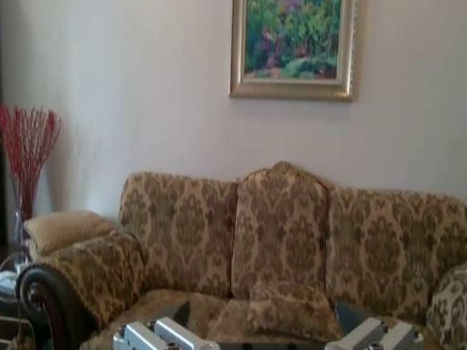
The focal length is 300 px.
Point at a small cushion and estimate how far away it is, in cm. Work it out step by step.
Pixel: (284, 307)
Endpoints: (293, 335), (300, 283)
Span in the image = sqrt((300 - 293)**2 + (335 - 283)**2) = 52 px
Real span ~ 23.7 cm
Depth = focal length * real span / span in the image = 300 * 23.7 / 52 = 136.7 cm
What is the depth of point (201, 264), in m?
1.808
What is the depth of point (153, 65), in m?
2.131
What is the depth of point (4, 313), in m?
1.484
